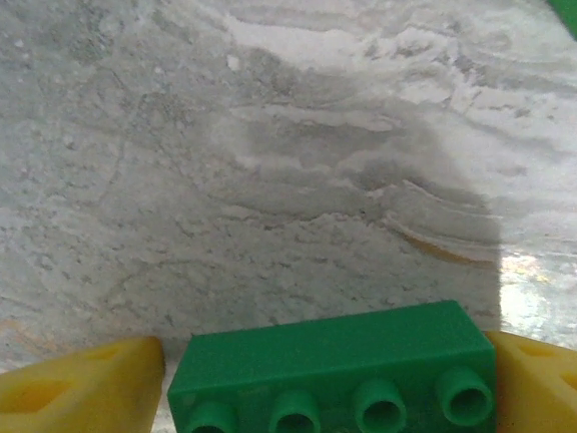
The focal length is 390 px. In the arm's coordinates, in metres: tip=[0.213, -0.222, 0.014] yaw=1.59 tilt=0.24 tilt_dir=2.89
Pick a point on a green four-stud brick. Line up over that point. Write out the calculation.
Green four-stud brick: at (335, 381)
Spot straight below the gripper: (314, 355)
Error right in the picture ≈ 0.003 m
Error up in the picture ≈ 0.005 m, after correcting for the viewing angle (in raw pixels, the point is below the landing spot)
Picture right, in the arm's axes = (cos(yaw), sin(yaw)) = (cos(1.59), sin(1.59)) = (-0.019, 1.000)
Picture up, in the arm's axes = (-sin(yaw), cos(yaw)) = (-1.000, -0.019)
Move = error right * picture right + error up * picture up = 0.003 * (-0.019, 1.000) + 0.005 * (-1.000, -0.019) = (-0.005, 0.003) m
New position = tip + move = (0.213, -0.222) + (-0.005, 0.003) = (0.208, -0.219) m
Distance to move = sqrt((-0.005)^2 + 0.003^2) = 0.006 m
Lined up already (within 0.02 m)? 0.006 < 0.02, so yes
